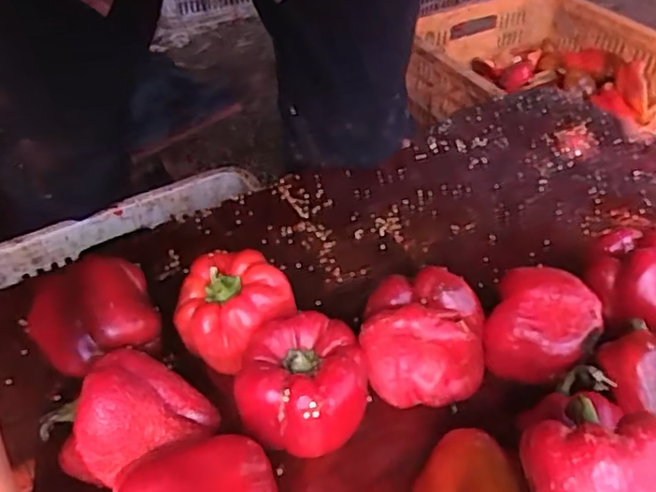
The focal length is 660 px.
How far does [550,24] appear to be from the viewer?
1244mm

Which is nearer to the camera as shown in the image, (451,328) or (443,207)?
(451,328)

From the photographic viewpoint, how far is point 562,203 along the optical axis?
0.644 m

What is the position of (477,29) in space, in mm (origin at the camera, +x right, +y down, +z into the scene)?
(277, -399, 1219)

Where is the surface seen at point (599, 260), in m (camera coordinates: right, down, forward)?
(0.204, 0.011, 0.496)

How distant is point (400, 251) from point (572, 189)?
0.197 metres

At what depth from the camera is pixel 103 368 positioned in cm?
41.6

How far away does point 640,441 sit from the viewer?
31.1 cm

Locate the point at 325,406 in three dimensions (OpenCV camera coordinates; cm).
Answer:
(-0.1, 9.8, 40.4)

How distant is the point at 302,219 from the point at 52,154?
0.835 ft

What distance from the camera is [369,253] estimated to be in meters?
0.607

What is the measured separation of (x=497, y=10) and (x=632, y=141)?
1.978 feet

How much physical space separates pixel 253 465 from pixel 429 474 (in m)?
0.101

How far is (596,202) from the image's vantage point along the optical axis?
2.120ft

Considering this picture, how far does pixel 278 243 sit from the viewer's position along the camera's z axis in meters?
0.624

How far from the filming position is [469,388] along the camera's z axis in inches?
17.99

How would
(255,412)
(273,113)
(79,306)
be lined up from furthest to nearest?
1. (273,113)
2. (79,306)
3. (255,412)

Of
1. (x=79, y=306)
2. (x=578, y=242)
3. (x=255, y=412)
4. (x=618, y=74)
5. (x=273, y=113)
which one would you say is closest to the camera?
(x=255, y=412)

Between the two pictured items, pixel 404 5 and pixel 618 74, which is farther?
pixel 618 74

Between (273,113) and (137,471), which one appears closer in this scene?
(137,471)

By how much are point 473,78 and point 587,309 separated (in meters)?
0.625

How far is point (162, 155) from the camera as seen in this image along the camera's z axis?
1128 mm

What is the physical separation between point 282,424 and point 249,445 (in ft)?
0.116
